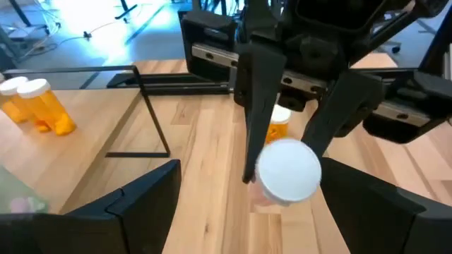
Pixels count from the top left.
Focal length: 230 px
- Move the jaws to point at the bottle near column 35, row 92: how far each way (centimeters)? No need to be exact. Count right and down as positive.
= -20, -1
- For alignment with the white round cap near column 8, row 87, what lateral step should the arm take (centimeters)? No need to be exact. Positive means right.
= -23
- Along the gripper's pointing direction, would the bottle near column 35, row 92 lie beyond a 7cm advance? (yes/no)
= yes
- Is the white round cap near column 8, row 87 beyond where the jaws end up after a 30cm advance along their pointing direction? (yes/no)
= no
